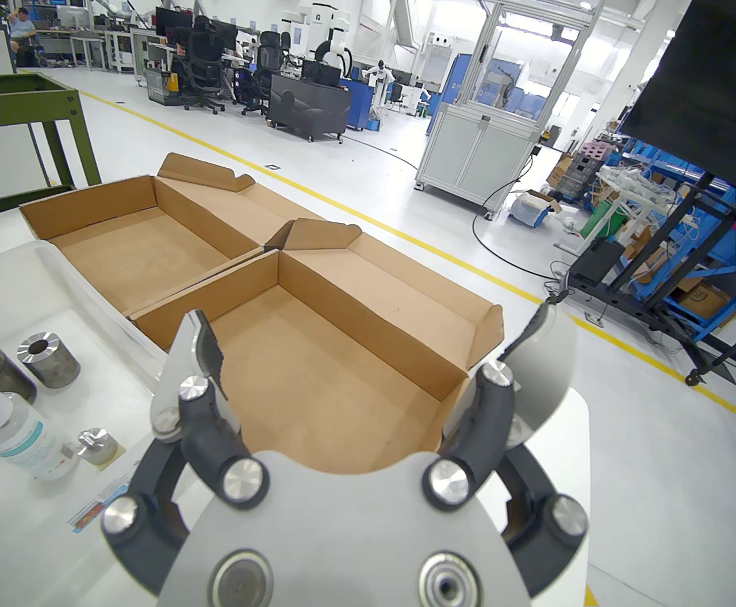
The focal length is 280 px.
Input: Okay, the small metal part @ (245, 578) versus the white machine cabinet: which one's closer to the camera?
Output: The small metal part.
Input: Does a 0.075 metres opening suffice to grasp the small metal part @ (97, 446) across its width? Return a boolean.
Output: True
